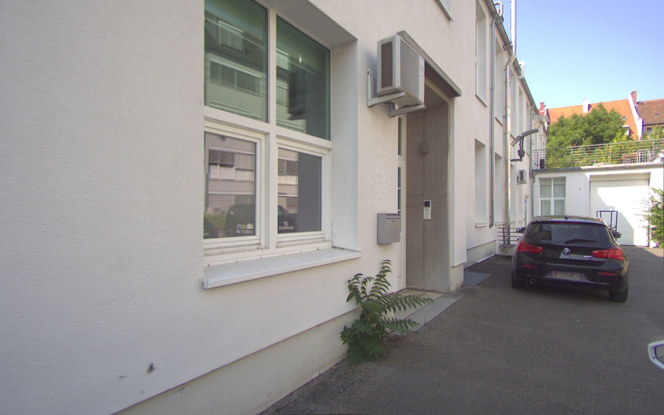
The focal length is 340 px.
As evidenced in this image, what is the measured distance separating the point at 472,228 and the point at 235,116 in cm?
851

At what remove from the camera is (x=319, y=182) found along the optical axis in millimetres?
3657

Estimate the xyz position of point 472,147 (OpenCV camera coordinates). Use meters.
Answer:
(4.43, -1.93, 10.90)

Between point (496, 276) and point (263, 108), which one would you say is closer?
point (263, 108)

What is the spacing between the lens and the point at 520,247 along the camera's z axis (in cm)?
630

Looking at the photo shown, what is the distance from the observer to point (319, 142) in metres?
3.54

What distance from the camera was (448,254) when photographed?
619 centimetres

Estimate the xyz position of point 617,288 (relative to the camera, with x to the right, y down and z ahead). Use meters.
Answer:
(4.56, 1.22, 5.48)

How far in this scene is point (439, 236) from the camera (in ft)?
20.2

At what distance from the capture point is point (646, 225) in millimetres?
16902

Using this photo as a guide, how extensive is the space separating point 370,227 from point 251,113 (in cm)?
174

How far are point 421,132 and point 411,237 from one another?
1.87 metres

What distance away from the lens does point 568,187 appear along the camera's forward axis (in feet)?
62.4

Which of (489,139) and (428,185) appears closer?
(428,185)

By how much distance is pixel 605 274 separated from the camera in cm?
549

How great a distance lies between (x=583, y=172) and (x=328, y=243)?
20.4 meters

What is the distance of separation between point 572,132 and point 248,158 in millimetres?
51347

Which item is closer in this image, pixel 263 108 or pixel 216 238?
pixel 216 238

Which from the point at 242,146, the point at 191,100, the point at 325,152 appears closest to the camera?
the point at 191,100

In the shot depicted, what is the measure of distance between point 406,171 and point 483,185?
218 inches

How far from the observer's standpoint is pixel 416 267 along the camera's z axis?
20.8 ft

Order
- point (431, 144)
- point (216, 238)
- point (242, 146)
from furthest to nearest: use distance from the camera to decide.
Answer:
point (431, 144)
point (242, 146)
point (216, 238)

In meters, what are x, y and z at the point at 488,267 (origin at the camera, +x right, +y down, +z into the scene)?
(4.02, 1.44, 8.88)
